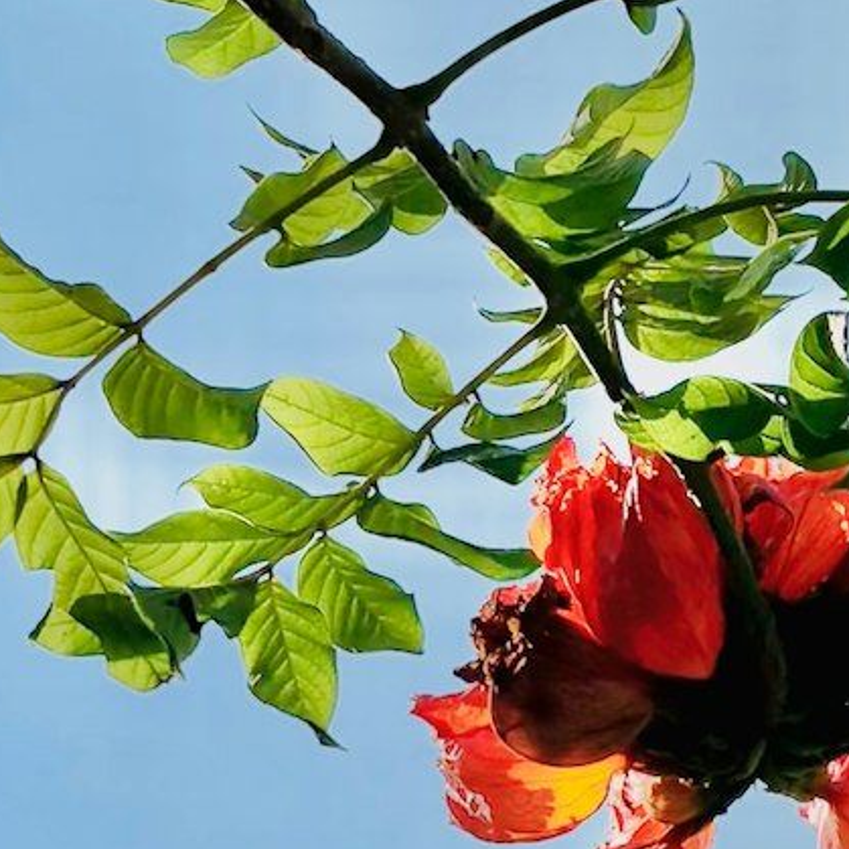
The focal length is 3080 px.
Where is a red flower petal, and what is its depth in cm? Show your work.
Position in the image: (633, 558)
Edge pixels: (560, 440), (710, 673)
Span in the image = √((710 - 560)² + (673 - 440)²) = 277 px
Actual span ≈ 8.8 cm
Depth = focal length · actual span / span in the image = 3080 · 8.8 / 277 = 97.8 cm
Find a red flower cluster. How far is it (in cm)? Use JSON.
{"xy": [744, 691], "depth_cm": 100.8}
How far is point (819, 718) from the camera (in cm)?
102.0
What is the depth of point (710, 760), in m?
1.025
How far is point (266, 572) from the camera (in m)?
1.233
